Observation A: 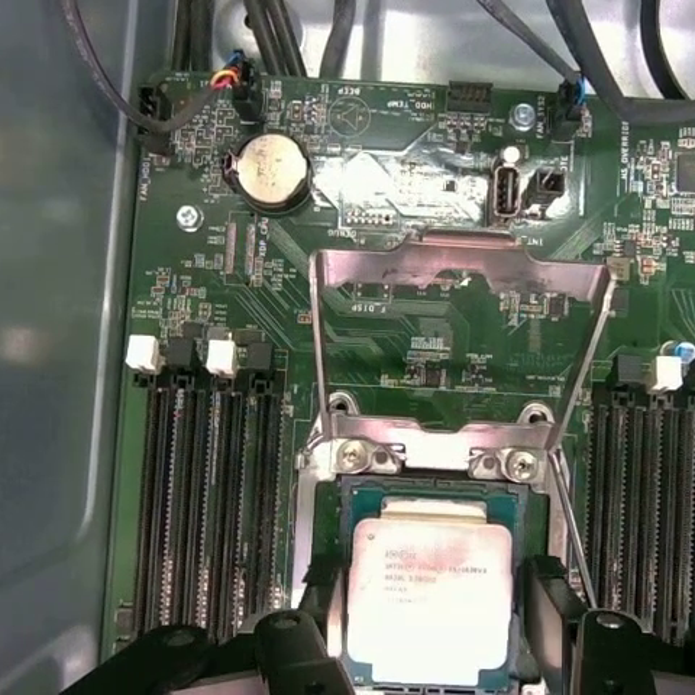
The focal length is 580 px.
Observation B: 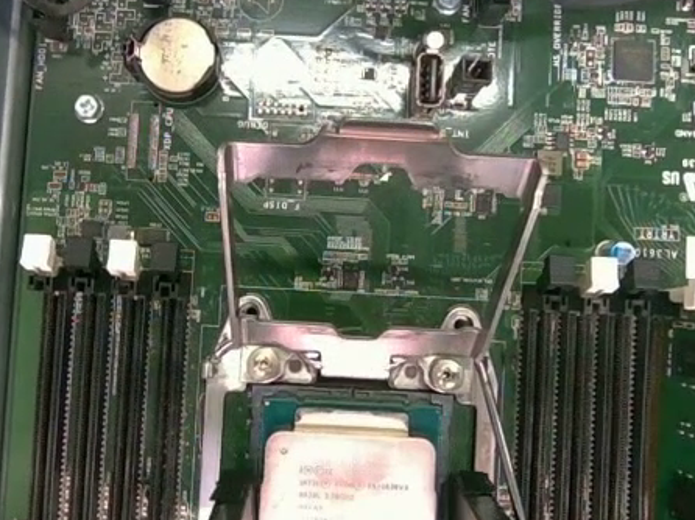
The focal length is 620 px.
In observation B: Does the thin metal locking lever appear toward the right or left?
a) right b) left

a) right

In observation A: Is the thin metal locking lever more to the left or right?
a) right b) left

a) right

